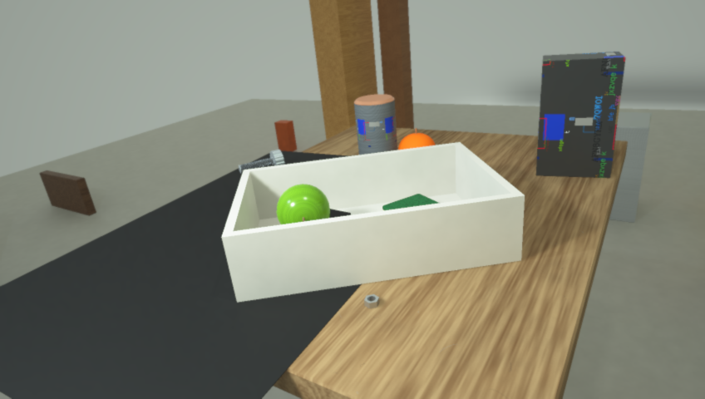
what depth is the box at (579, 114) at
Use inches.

26

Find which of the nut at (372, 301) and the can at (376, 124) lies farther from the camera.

can

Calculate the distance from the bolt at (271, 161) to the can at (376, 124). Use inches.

8

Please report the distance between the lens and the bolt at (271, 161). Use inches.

33

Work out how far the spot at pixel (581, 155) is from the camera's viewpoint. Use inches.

26

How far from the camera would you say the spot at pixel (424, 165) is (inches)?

25

